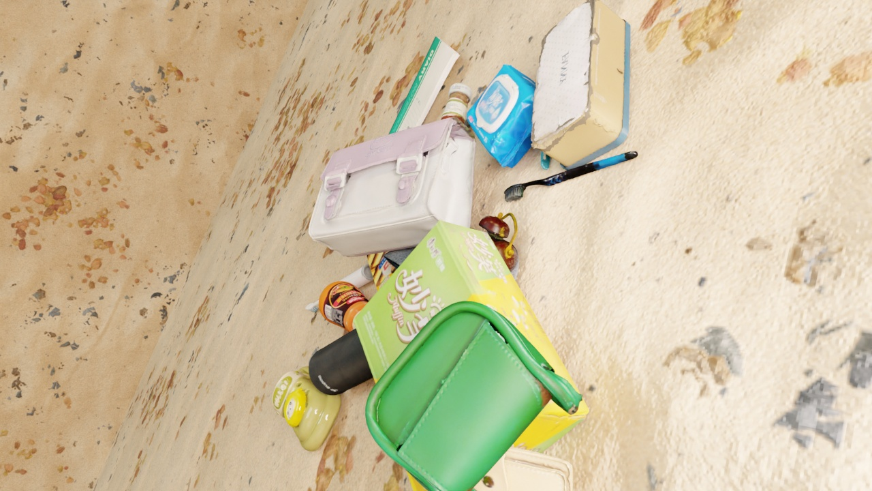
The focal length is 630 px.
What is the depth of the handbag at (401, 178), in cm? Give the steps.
Edge pixels: (309, 219), (473, 172)
Actual size across the view ≈ 21.1 cm
Size in the image = √((473 - 309)² + (219 - 172)²) = 171 px
Distance from the camera = focal length · actual size / size in the image = 630 · 21.1 / 171 = 77.7 cm
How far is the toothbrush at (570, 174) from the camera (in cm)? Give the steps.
Edge pixels: (504, 198), (636, 151)
Actual size across the view ≈ 14.5 cm
Size in the image = √((636 - 504)² + (198 - 151)²) = 140 px
Distance from the camera = focal length · actual size / size in the image = 630 · 14.5 / 140 = 65.2 cm
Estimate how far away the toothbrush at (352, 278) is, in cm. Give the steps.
Edge pixels: (305, 307), (371, 272)
Actual size across the view ≈ 12.3 cm
Size in the image = √((371 - 305)² + (307 - 272)²) = 75 px
Distance from the camera = focal length · actual size / size in the image = 630 · 12.3 / 75 = 103.3 cm
